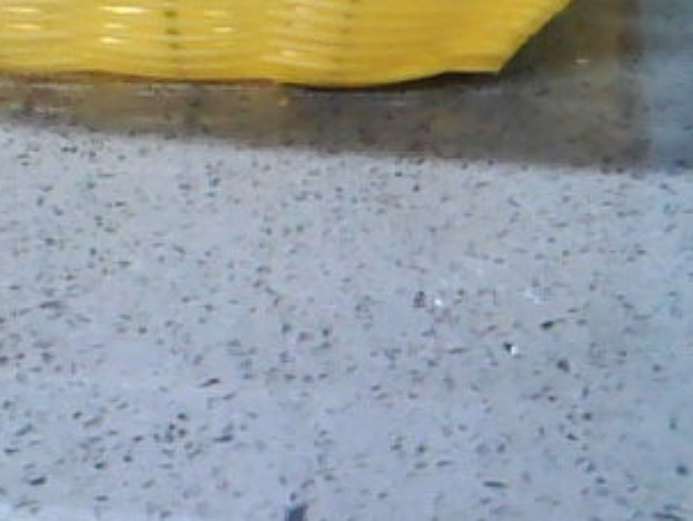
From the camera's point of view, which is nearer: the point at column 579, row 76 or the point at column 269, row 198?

point at column 269, row 198

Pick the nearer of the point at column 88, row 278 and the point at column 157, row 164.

point at column 88, row 278

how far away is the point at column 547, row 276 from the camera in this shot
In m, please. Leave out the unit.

0.224

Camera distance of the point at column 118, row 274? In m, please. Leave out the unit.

0.224

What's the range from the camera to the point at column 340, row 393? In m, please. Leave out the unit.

0.197

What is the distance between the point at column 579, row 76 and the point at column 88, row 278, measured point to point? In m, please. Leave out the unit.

0.138

